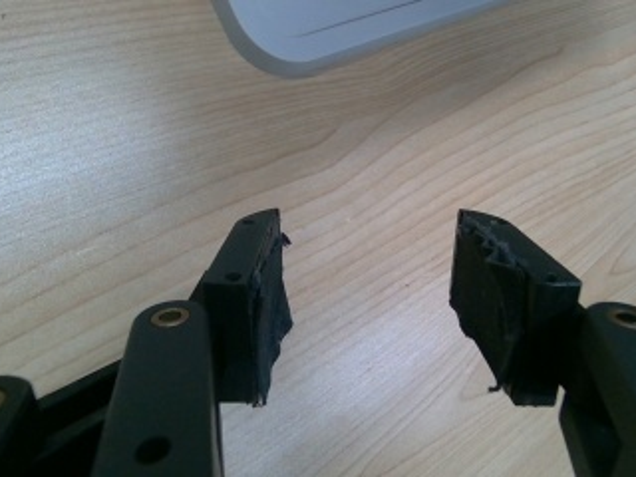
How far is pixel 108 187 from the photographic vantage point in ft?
0.442

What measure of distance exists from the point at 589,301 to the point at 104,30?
25.8 centimetres

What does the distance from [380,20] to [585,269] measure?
6.77 inches

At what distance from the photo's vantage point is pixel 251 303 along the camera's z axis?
0.078 m

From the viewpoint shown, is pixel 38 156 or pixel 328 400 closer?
pixel 38 156

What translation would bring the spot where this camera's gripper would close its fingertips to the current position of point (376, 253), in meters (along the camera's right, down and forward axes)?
(0.012, 0.004, 0.064)

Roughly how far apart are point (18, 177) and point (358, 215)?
0.372 ft

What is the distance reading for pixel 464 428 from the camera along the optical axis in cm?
19.1

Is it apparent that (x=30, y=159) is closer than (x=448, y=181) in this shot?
Yes

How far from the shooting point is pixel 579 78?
0.784 ft

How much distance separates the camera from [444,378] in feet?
0.616

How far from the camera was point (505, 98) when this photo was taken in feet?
0.698

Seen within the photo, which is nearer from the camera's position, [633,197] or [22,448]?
[22,448]

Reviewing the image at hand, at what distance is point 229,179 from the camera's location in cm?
15.1

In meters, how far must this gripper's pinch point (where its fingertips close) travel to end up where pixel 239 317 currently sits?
0.045

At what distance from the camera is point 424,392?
0.183m

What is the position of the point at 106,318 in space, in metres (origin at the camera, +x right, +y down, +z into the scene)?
(-0.065, 0.025, 0.133)

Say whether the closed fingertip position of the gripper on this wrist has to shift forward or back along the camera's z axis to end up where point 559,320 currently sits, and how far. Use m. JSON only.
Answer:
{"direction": "back", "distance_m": 0.037}

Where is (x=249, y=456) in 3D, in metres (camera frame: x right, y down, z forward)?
(-0.024, 0.076, 0.150)

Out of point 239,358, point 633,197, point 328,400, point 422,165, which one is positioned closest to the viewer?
point 239,358

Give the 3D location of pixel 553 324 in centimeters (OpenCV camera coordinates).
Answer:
(4.2, 1.5, 7.5)

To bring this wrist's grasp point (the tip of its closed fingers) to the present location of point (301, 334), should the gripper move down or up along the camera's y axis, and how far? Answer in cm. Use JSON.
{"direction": "down", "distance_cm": 3.4}

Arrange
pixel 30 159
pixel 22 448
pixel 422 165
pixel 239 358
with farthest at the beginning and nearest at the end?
pixel 422 165 → pixel 30 159 → pixel 239 358 → pixel 22 448

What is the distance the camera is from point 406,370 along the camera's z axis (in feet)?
0.588

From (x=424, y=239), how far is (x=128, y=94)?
0.126 m

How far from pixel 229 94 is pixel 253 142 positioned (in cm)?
1.8
